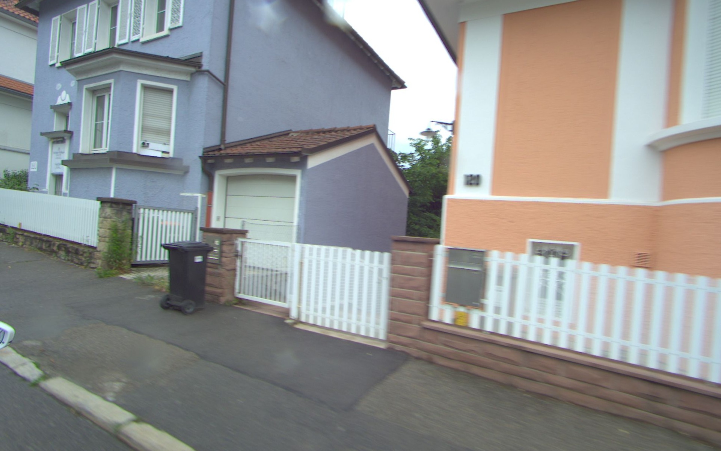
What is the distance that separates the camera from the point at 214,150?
8920mm

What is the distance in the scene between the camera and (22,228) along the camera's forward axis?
904 cm

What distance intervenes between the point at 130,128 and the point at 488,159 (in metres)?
8.10

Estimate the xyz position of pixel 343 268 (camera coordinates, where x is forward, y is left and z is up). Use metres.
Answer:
(4.66, 0.24, -0.40)

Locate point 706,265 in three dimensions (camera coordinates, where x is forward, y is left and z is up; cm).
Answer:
(401, -372, -32)

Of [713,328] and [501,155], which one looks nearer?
[713,328]

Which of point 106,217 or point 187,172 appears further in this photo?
point 187,172

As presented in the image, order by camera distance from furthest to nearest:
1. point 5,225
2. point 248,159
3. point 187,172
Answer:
point 5,225
point 187,172
point 248,159

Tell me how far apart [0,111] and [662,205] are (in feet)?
78.4

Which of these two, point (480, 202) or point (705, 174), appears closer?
point (705, 174)

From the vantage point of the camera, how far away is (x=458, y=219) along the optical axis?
228 inches

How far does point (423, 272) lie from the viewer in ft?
13.2

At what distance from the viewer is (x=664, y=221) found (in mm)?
4524

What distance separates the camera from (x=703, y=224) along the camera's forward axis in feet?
13.2

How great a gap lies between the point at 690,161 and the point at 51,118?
54.5 ft

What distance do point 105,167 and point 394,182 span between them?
24.6ft

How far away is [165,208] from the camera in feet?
26.1

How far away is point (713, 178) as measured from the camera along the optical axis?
401 centimetres

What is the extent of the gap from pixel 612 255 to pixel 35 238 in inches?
448

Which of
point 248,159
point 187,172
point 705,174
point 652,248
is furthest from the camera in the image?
point 187,172

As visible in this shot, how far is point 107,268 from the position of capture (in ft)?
23.0

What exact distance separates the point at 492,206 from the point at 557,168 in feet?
3.29

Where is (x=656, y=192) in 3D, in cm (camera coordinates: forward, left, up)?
(468, -373, 52)
